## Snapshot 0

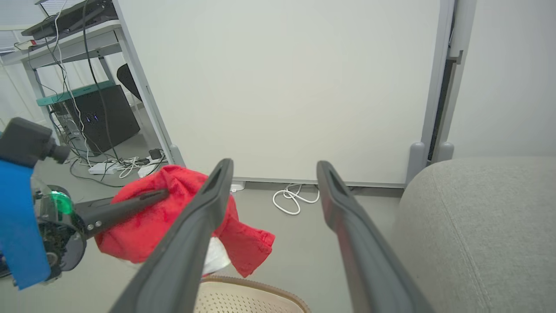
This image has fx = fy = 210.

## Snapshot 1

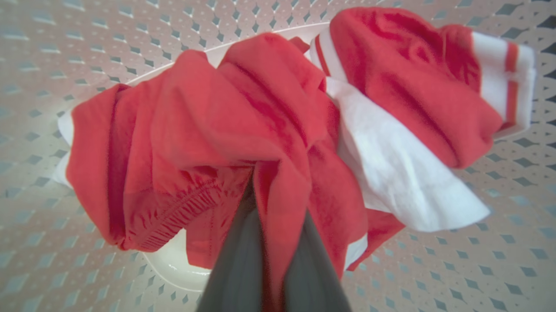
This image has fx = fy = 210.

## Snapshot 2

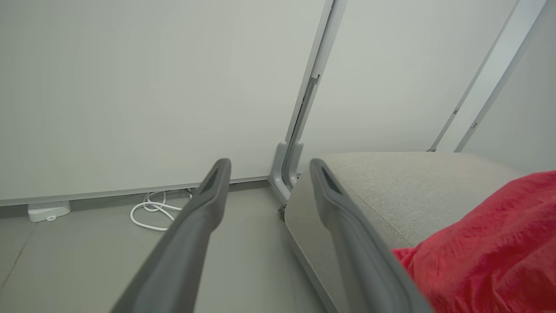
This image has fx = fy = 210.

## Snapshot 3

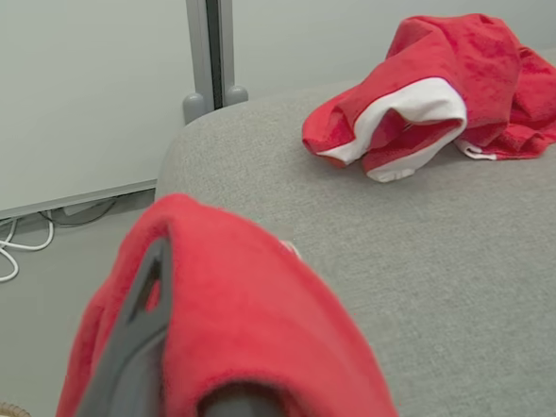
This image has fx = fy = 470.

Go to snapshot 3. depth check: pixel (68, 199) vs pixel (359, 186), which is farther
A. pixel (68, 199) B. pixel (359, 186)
A
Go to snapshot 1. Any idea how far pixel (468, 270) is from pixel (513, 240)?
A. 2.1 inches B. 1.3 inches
B
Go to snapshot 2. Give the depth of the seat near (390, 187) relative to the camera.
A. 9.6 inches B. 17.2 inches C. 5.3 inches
B
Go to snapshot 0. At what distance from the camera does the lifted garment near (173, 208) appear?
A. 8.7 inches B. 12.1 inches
A
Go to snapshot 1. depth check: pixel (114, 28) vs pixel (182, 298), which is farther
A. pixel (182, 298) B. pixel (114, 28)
A
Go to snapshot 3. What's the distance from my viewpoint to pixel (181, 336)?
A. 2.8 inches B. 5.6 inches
A
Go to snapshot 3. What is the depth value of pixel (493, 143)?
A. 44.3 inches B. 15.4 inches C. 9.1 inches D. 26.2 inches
B
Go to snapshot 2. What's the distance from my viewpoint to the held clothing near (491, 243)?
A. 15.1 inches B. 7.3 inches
B
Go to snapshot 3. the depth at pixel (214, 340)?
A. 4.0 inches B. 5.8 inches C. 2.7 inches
C
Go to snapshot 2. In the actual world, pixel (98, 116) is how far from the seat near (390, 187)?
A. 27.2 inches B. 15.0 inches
A
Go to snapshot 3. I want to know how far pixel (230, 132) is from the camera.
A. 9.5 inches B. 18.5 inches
B
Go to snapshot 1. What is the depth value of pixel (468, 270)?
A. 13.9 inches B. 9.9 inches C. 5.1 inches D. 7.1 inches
C
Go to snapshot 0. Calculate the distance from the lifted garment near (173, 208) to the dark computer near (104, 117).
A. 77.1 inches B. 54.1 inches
A
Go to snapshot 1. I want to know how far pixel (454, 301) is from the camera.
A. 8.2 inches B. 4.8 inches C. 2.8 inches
B
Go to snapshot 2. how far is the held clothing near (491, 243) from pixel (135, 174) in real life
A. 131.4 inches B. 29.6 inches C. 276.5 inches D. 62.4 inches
B
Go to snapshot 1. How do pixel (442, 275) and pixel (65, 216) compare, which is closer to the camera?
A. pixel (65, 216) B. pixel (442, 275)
A
